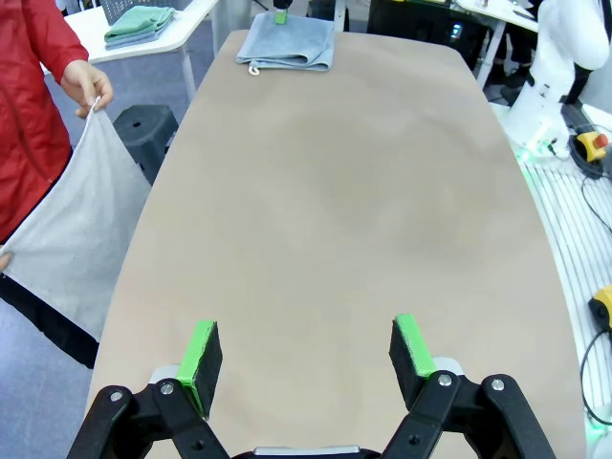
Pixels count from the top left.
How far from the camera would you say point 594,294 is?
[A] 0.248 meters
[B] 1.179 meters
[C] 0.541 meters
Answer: [C]
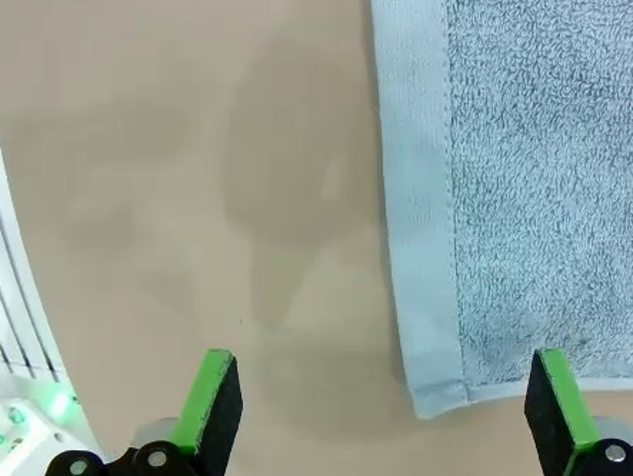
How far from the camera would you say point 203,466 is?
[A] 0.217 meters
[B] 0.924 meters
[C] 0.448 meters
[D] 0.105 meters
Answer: [D]
